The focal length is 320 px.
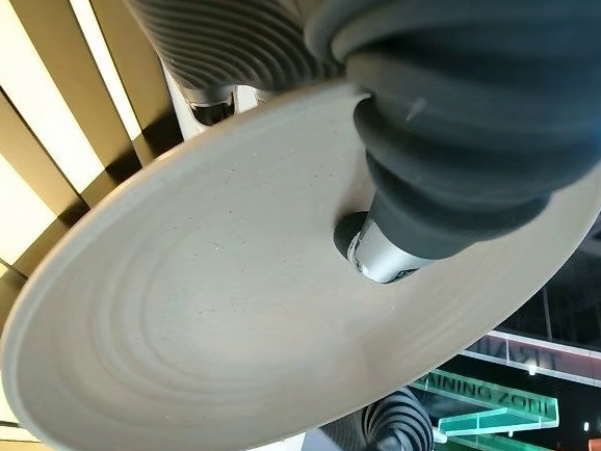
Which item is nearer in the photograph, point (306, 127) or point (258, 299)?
point (306, 127)

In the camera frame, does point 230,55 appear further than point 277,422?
No

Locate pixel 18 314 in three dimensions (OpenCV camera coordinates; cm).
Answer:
(-7.2, 2.3, 8.2)

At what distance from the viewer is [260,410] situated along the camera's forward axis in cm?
21.5

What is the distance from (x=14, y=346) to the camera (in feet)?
0.276

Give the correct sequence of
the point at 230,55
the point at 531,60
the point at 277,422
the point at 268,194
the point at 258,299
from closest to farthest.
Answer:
the point at 531,60 → the point at 230,55 → the point at 268,194 → the point at 258,299 → the point at 277,422

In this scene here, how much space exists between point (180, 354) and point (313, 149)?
0.394ft

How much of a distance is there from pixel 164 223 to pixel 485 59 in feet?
0.271

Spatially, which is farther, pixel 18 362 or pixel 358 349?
pixel 358 349

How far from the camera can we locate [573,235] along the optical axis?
0.159m

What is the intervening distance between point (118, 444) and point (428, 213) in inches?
7.01

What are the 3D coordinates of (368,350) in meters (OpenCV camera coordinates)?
(0.047, 0.087, 0.221)

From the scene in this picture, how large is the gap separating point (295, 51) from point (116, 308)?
0.319 feet

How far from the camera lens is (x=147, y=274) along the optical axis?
0.109m

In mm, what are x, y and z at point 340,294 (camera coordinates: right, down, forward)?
(22, 39, 180)

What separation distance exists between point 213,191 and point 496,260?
0.163 m

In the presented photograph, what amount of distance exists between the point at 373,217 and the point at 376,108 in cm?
4.0

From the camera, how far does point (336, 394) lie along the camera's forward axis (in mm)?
228

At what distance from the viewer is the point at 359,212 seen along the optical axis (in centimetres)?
13.6

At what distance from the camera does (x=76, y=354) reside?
107 mm

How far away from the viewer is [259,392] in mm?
213

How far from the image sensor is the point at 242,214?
111mm

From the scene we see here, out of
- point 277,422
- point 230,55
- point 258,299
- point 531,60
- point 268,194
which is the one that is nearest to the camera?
point 531,60
